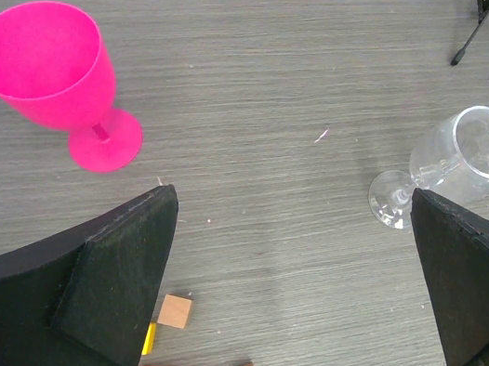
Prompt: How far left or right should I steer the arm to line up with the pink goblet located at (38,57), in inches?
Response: The off-center distance of the pink goblet located at (38,57) from the gripper centerline is 8 in left.

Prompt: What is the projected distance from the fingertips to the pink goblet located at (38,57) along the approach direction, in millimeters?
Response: Ignoring sideways offset, the pink goblet located at (38,57) is ahead of the fingertips along the gripper's axis by 181 mm.

